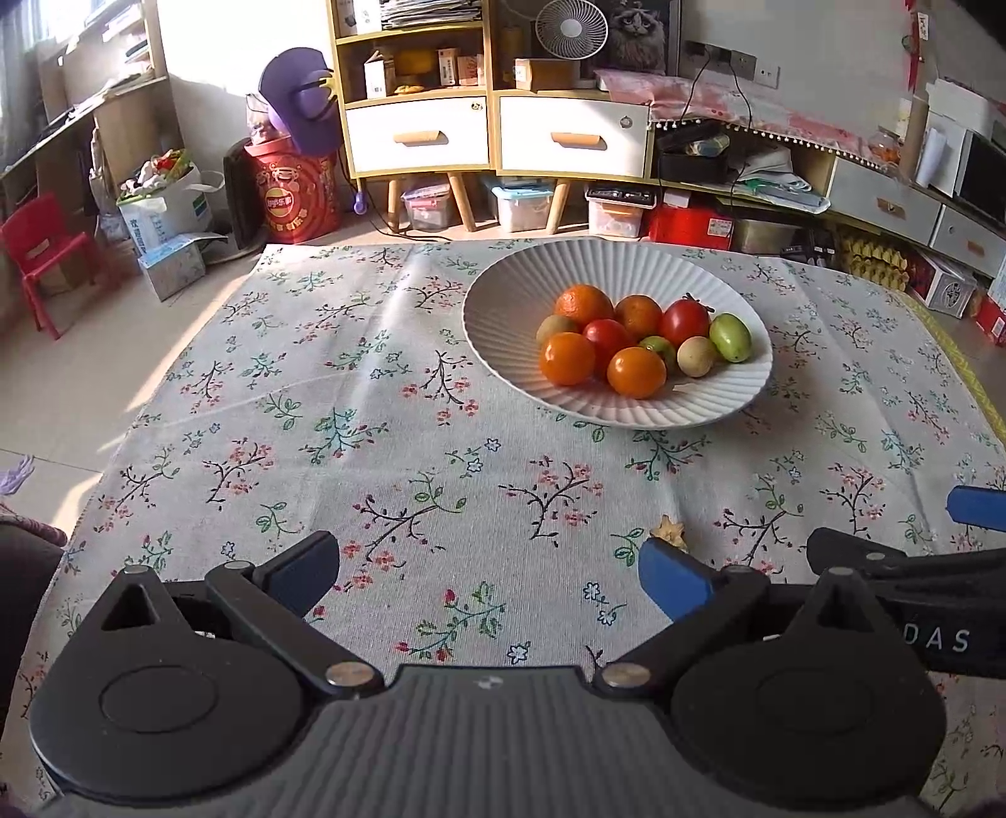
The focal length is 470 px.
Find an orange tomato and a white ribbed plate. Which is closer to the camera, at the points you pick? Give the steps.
Orange tomato: pixel (637, 370), depth ≈ 24.7 cm
White ribbed plate: pixel (515, 291), depth ≈ 32.4 cm
Comparison: 24.7 < 32.4
Closer: orange tomato
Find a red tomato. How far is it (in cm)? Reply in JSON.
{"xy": [686, 319], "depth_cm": 27.5}
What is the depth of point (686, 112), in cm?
83.3
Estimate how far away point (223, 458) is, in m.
0.269
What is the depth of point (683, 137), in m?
0.879
